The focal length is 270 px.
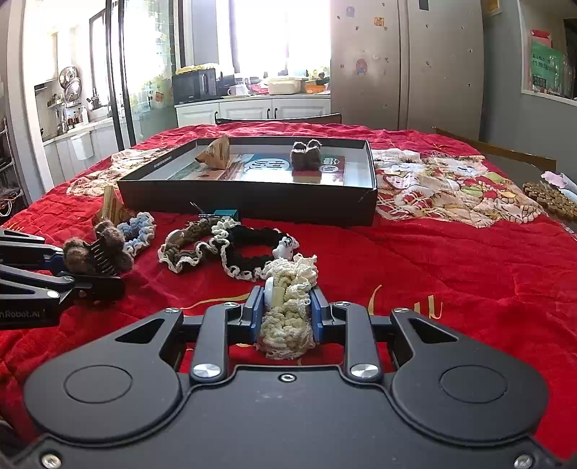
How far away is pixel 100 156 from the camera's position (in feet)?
7.594

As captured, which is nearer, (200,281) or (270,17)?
(200,281)

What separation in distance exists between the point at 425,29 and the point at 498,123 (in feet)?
2.138

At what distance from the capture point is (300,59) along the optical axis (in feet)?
6.609

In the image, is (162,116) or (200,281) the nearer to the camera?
(200,281)

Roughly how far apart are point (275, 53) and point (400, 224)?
7.839ft

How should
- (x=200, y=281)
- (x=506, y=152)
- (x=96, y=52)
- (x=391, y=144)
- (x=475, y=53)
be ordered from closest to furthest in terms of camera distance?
(x=200, y=281)
(x=391, y=144)
(x=506, y=152)
(x=475, y=53)
(x=96, y=52)

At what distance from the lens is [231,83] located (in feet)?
6.749

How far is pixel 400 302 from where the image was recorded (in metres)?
0.169

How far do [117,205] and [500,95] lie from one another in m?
1.680

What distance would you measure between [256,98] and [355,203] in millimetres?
1889

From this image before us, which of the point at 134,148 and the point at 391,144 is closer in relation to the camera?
the point at 391,144

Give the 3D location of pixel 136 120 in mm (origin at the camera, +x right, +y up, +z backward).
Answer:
(-1220, 864, -1810)

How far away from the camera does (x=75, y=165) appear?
8.260ft

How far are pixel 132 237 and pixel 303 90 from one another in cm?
201.8

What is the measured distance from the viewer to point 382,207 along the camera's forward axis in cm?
29.5

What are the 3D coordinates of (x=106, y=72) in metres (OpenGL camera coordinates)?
(-1.348, 1.157, -1.416)

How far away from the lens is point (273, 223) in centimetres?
27.1

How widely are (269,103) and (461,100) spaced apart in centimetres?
132.7

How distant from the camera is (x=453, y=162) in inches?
16.98

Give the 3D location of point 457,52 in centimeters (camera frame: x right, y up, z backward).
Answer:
(94.0, 96.8, -102.3)

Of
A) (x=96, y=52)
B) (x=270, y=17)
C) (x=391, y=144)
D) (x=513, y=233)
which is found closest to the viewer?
(x=513, y=233)

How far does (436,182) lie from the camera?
34.7 cm
